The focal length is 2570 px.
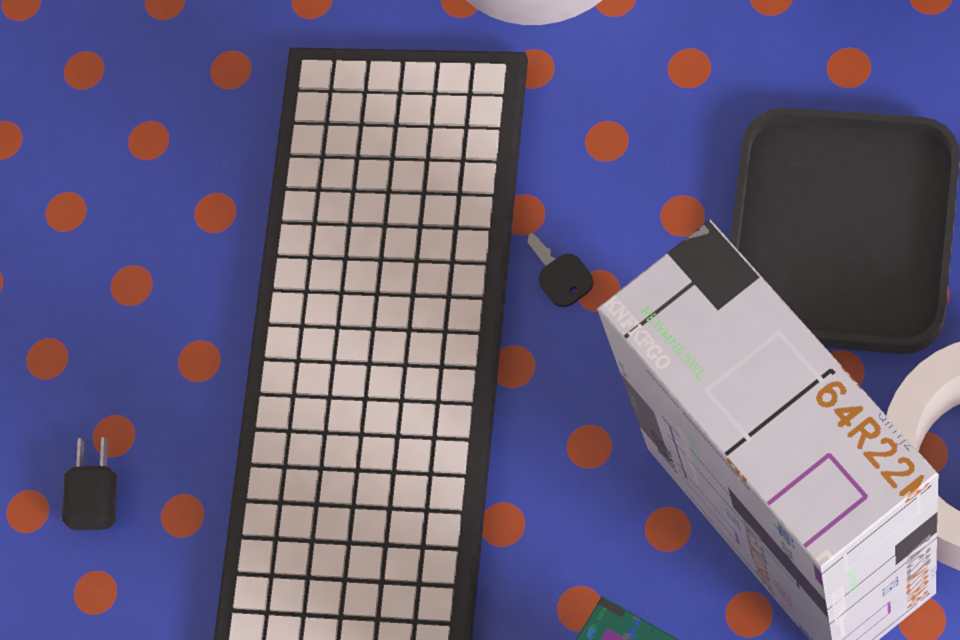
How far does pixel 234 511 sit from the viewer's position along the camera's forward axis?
131.5 cm

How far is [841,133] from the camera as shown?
134.0 centimetres

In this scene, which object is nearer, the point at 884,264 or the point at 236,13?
the point at 884,264

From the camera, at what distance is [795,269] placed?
4.330 feet

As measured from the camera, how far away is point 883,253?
1315mm

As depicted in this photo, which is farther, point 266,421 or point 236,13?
point 236,13

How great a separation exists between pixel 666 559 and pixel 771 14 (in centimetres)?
30.2

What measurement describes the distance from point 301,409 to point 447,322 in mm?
87

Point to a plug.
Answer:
(90,493)

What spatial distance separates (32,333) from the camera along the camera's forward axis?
1381 mm

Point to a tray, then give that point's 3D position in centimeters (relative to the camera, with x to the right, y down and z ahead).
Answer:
(851, 222), at (19.1, -5.0, 132.3)

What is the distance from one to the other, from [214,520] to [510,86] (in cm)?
27.7

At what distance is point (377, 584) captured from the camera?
1287 millimetres

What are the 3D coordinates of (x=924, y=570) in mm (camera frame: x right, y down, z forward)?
(206, 116, 1193)

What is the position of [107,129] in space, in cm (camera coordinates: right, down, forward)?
(-20.4, -10.5, 141.3)

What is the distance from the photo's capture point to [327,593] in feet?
4.231

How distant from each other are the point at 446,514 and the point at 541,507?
49 mm

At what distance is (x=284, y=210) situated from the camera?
1361 mm
